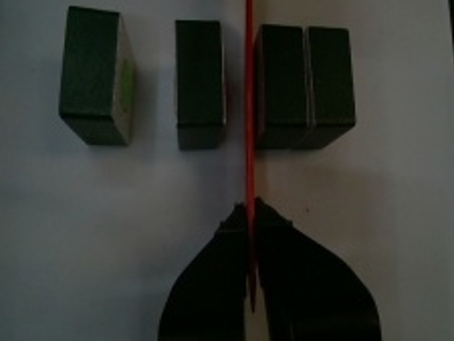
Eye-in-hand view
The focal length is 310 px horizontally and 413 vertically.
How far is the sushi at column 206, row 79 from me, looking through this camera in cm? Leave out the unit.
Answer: 11
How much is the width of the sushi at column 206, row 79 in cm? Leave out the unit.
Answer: 2
